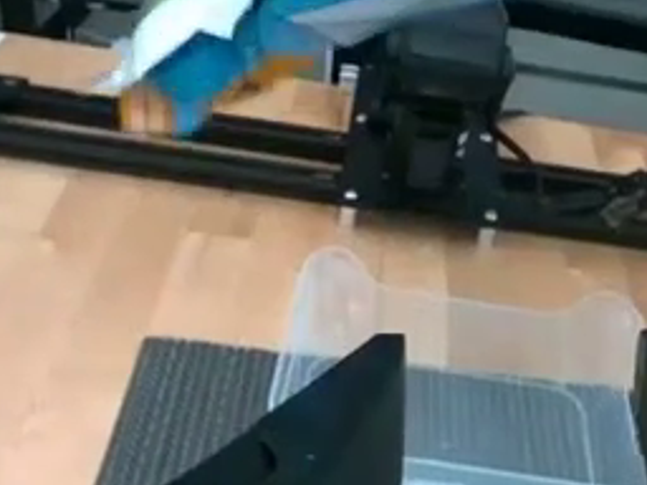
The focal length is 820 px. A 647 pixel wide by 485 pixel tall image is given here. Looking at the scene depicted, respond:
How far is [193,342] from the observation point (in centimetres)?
52.1

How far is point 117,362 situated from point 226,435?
8.4 centimetres

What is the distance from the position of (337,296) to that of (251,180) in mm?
127

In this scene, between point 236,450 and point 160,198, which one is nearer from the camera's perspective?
point 236,450

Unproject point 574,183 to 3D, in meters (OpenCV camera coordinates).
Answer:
(0.207, -0.049, 0.653)

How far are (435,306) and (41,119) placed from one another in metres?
0.343

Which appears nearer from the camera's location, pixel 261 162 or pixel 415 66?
pixel 415 66

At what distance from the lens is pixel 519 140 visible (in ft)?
2.381

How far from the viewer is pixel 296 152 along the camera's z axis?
0.660 meters

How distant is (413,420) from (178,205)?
0.802ft

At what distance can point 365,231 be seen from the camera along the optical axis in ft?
2.018

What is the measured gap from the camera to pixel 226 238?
59.6 centimetres

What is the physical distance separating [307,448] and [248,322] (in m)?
0.468

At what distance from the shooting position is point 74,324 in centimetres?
52.4

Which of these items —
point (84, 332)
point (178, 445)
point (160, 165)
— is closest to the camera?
point (178, 445)

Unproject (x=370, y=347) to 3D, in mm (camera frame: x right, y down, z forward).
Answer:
(6, 13, 99)

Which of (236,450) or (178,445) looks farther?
(178,445)

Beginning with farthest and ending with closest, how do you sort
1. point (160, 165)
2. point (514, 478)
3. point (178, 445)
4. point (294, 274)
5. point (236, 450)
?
point (160, 165)
point (294, 274)
point (178, 445)
point (514, 478)
point (236, 450)

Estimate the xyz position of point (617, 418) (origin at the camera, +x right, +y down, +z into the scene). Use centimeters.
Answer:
(18.6, 11.1, 50.0)

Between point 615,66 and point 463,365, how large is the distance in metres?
2.331

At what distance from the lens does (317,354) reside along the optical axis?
0.518 meters

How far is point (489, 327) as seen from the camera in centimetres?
55.2

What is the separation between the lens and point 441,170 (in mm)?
608
